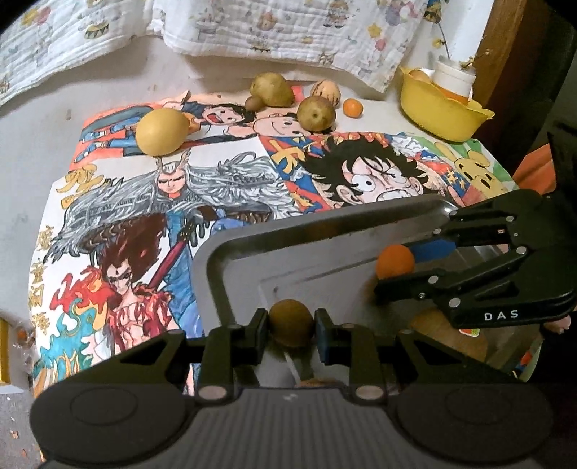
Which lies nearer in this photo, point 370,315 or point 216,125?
point 370,315

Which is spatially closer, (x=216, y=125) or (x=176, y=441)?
(x=176, y=441)

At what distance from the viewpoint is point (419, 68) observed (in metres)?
0.448

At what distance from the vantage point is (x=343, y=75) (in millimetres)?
424

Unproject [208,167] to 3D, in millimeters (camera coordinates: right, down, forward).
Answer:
(-87, -86, 260)

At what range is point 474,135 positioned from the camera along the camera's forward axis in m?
0.499

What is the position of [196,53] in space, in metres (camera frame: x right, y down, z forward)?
(-0.117, -0.242, 0.248)

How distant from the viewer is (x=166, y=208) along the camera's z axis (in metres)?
0.213

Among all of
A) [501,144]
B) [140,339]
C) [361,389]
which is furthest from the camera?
[501,144]

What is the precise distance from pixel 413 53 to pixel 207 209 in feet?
1.805

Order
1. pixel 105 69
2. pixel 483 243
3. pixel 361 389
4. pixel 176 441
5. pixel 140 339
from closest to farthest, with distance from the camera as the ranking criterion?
pixel 176 441, pixel 361 389, pixel 140 339, pixel 483 243, pixel 105 69

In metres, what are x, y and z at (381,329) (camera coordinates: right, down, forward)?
(0.066, 0.059, 0.182)

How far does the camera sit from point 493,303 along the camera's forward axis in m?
0.107

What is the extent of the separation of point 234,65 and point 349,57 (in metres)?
0.199

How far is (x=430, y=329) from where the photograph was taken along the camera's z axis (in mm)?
141

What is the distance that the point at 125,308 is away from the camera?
156 millimetres

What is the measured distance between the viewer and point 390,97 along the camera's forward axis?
50.1 cm

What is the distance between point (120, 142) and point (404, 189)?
1.168 ft

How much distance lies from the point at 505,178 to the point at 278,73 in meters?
0.491

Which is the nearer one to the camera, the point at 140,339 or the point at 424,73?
the point at 140,339

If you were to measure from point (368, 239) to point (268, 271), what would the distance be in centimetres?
9.9

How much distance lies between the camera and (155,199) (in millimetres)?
217

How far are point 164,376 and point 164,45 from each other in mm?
417
